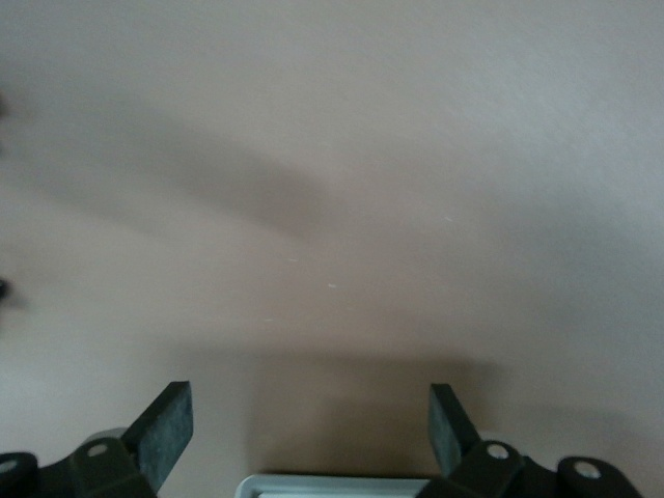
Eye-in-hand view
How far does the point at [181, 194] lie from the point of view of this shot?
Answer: 0.270 m
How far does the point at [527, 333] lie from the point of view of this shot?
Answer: 0.315 m
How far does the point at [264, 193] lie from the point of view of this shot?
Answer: 0.268 m
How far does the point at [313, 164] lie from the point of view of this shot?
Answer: 0.259 m
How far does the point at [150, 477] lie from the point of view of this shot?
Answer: 0.124 m
